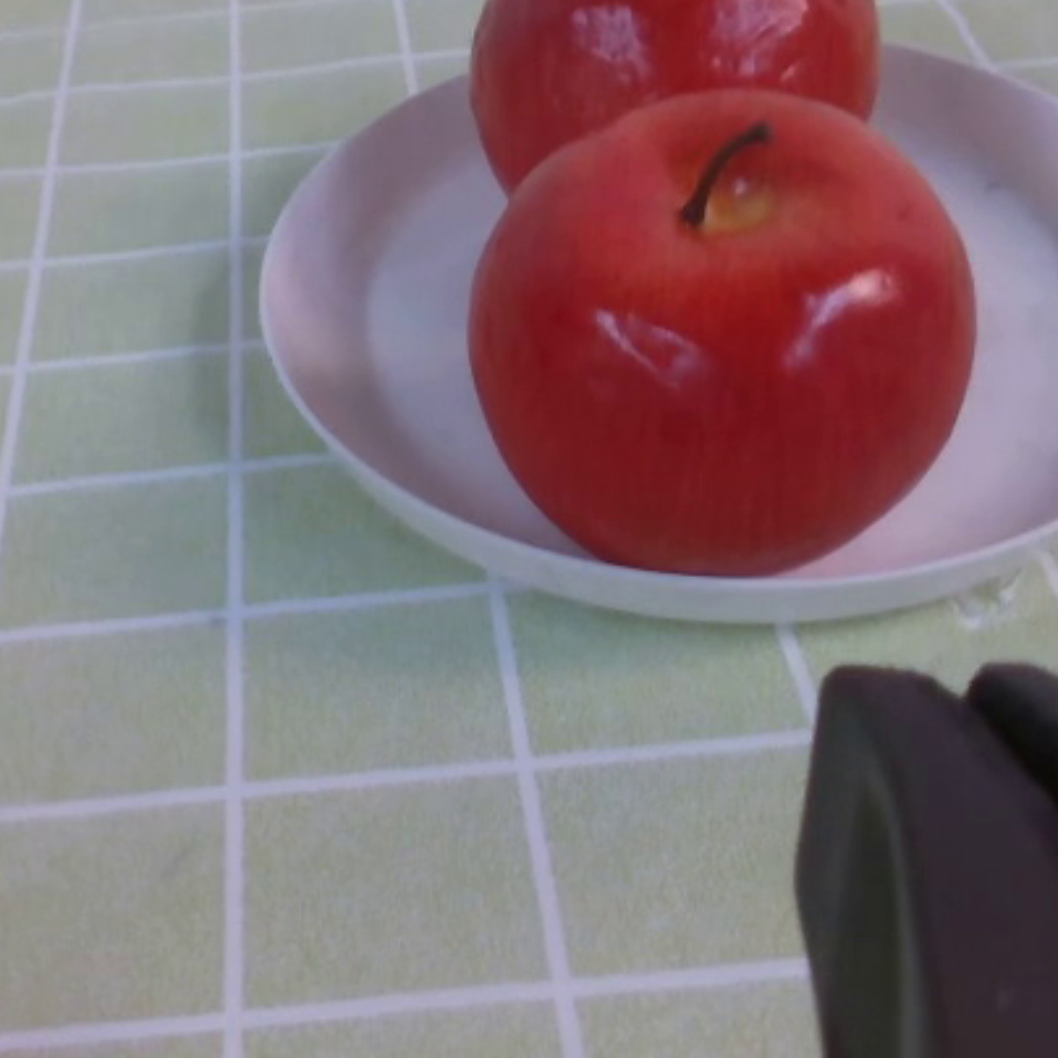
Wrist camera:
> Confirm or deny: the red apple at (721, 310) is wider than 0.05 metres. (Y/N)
Y
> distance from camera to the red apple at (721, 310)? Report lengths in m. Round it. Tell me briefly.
0.23 metres or so.
